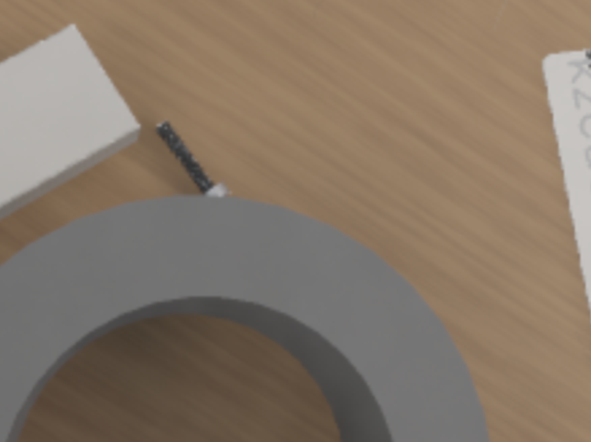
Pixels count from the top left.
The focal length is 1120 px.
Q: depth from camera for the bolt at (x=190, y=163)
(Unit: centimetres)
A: 26.4 centimetres from the camera.
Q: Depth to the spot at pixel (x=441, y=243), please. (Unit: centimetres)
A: Its depth is about 27.8 centimetres.
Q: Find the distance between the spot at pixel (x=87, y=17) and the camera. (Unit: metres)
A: Close to 0.270 metres.
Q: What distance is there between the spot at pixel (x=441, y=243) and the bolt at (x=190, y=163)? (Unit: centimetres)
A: Around 6.5 centimetres, point to point.
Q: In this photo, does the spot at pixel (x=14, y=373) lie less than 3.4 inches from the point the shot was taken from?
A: no
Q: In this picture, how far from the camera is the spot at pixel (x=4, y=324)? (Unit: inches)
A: Somewhere near 8.2 inches.
